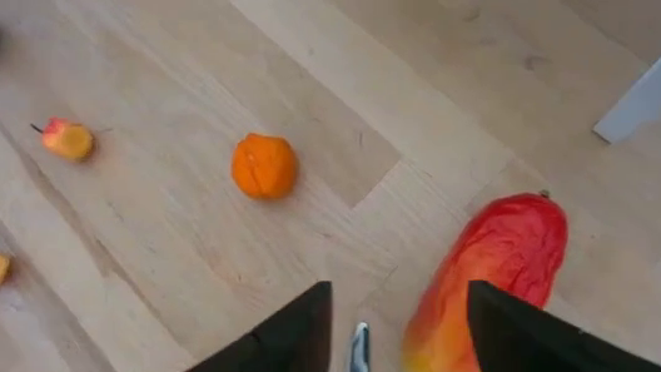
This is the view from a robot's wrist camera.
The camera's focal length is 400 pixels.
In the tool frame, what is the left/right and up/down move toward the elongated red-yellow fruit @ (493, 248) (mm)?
right by 53, down by 21

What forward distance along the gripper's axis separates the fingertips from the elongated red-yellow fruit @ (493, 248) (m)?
0.079

